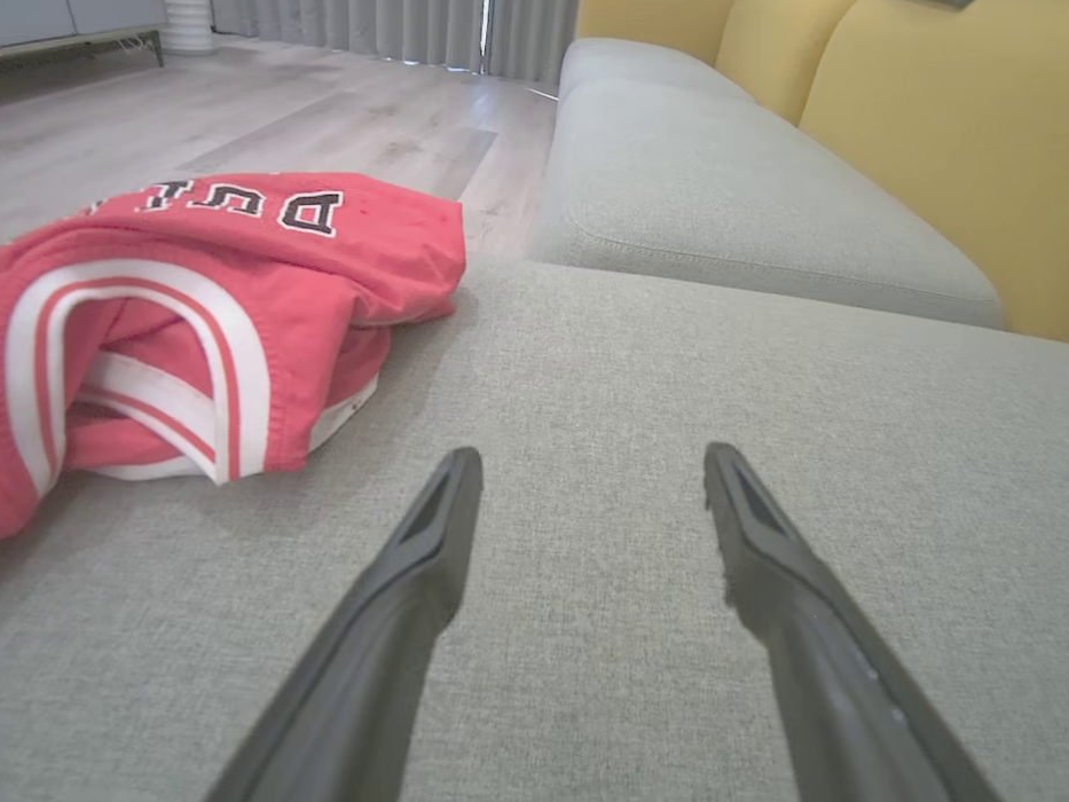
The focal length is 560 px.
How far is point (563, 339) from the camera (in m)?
0.326
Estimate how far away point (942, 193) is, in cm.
85.5
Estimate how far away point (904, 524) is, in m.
0.241
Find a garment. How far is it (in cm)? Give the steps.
Location: (154, 320)
Edges: (78, 214), (181, 474)
Size in pixels = √((181 - 78)² + (474 - 214)²) = 280 px
Physical size ≈ 10.2 cm
Depth = focal length × physical size / size in pixels = 560 × 10.2 / 280 = 20.4 cm
